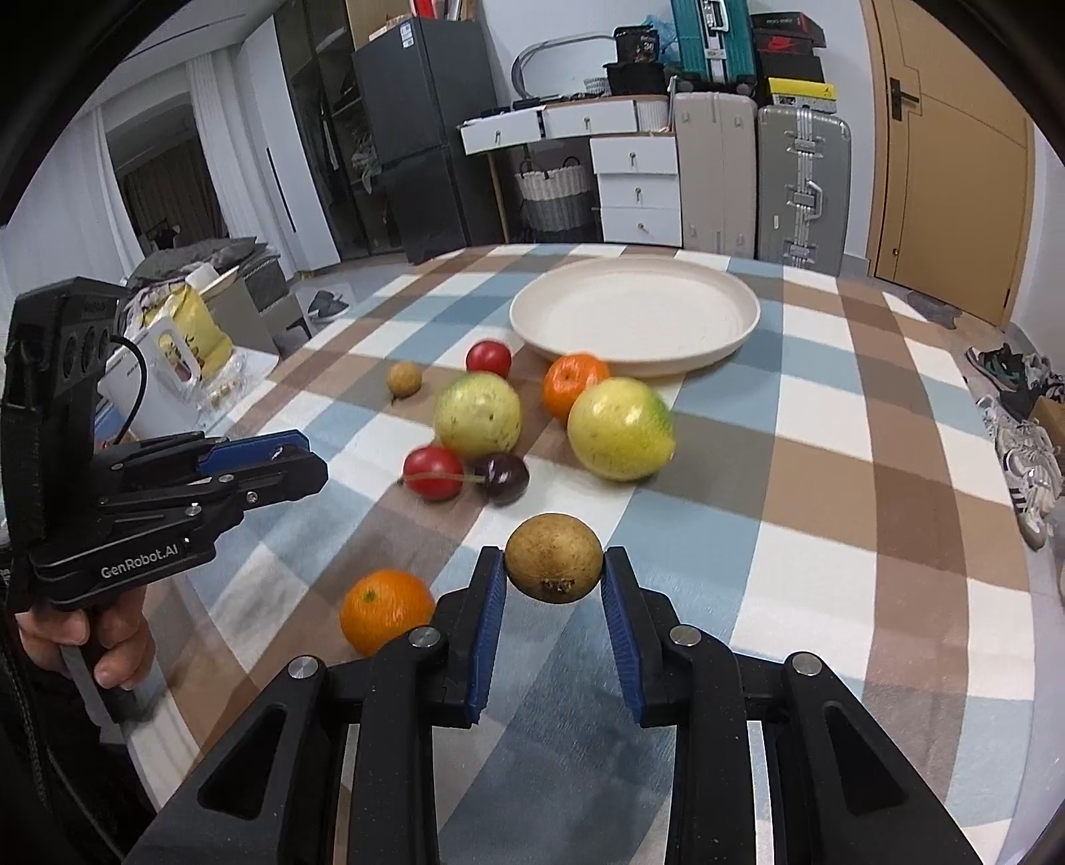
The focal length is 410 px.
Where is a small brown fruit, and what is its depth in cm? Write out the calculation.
Pixel: (554, 566)
Edge pixels: (504, 558), (603, 558)
Span in pixels = 603 - 504 = 99 px
Actual span ≈ 2.8 cm
Depth = focal length * actual span / span in pixels = 410 * 2.8 / 99 = 11.6 cm
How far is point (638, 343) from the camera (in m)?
0.29
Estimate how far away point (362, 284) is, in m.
2.14
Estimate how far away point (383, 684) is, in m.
0.06
